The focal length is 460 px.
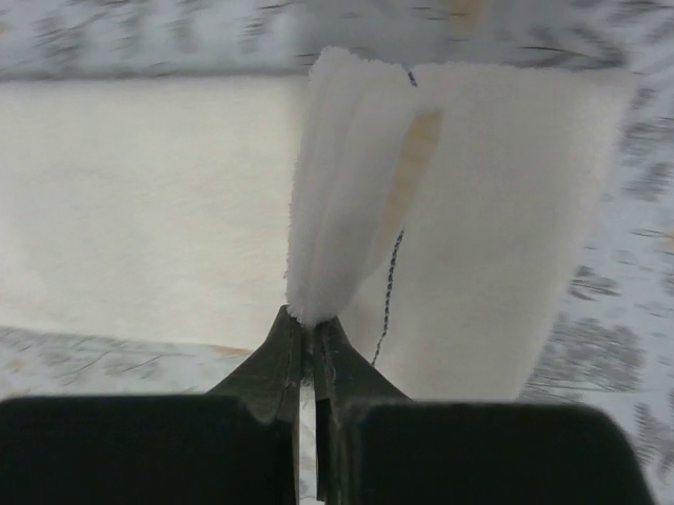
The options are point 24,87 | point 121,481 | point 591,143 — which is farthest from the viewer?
point 24,87

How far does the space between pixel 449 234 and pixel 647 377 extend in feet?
0.464

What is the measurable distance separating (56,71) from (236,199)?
0.102m

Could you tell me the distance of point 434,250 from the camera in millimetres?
223

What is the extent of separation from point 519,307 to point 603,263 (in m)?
0.043

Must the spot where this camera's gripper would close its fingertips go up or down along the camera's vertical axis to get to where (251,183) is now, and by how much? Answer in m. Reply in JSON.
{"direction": "up", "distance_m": 0.053}

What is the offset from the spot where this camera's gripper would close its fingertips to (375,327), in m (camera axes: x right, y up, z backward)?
(0.030, -0.022, -0.101)

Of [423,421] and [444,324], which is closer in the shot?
[423,421]

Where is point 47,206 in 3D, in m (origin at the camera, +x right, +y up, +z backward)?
(-0.161, 0.026, -0.245)

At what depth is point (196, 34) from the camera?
19.2cm

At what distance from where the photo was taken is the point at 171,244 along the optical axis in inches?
9.74

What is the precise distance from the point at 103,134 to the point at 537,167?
20.2cm

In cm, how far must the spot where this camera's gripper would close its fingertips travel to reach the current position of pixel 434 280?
10.0

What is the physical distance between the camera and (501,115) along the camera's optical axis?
188mm

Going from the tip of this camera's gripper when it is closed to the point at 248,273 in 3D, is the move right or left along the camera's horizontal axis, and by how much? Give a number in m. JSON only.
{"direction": "left", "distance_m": 0.041}

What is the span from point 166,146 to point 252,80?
0.181 feet

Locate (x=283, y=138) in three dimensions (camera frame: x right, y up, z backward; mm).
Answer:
(-24, 52, -207)

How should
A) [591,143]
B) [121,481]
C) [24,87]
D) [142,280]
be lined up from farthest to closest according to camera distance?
[142,280] > [24,87] > [591,143] > [121,481]

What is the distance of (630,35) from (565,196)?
0.063 metres

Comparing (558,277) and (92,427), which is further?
(558,277)

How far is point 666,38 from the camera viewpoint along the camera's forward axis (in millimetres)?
173

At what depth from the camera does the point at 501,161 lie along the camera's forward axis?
19.7cm

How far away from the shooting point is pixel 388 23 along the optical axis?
18.1 centimetres

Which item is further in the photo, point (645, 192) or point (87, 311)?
point (87, 311)

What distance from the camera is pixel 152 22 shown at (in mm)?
191

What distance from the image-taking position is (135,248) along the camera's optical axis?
252 mm

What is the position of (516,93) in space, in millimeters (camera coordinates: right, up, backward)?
(70, 63, -184)
